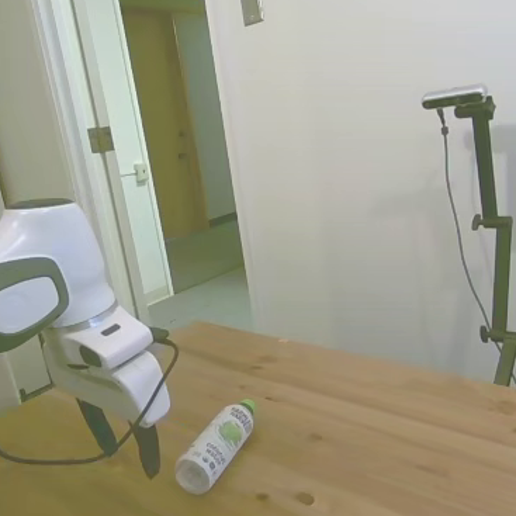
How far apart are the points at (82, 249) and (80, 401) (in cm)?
23.1
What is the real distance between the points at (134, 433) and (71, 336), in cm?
14.1
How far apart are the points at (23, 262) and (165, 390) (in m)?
0.204
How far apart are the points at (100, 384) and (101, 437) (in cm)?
12.3
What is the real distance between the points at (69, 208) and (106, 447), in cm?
33.1
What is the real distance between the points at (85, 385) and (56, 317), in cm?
13.9
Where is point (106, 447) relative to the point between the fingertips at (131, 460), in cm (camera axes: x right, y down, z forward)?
-3.7, -1.1, 1.6
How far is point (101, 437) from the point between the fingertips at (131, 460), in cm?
4.9
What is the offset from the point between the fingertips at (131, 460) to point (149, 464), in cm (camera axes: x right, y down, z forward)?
3.3, -0.9, -4.0
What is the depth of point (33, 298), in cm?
53.8
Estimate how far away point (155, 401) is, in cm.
60.8
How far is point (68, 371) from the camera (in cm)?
68.4
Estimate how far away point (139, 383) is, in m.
0.596
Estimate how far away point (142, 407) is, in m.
0.597
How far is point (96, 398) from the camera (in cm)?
66.1
